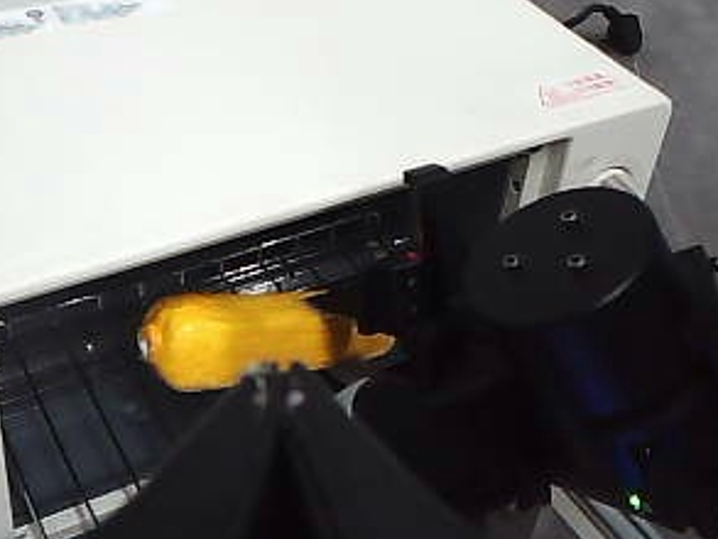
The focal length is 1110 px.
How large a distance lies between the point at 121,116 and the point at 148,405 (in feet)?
0.461

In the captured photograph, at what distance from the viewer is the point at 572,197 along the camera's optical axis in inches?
13.92

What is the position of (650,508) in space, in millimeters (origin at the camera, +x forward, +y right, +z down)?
(342, 85, 69)

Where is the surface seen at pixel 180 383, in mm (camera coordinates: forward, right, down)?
(452, -73, 46)

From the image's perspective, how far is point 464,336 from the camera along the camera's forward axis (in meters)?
0.344

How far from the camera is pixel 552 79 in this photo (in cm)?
53.9

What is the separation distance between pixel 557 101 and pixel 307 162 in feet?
0.427

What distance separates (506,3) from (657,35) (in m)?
0.433

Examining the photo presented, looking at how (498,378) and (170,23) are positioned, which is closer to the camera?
(498,378)

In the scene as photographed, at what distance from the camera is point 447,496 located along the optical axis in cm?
34.4

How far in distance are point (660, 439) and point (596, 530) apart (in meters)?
0.242

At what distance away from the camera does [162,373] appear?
1.487 ft

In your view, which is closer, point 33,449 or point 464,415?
point 464,415

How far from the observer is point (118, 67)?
516mm

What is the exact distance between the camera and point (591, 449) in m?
0.334

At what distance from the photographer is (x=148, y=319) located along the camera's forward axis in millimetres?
459

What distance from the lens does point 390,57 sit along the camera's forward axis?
1.786 ft

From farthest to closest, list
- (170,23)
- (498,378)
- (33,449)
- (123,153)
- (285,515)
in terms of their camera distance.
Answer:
(170,23)
(33,449)
(123,153)
(498,378)
(285,515)

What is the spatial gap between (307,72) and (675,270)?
24.9cm

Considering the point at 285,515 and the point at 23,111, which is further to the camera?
the point at 23,111

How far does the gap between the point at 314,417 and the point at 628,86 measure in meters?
0.457

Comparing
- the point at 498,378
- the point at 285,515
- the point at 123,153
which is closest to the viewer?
the point at 285,515

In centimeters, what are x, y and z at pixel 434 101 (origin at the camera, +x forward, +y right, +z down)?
(51.4, 3.5, -7.8)
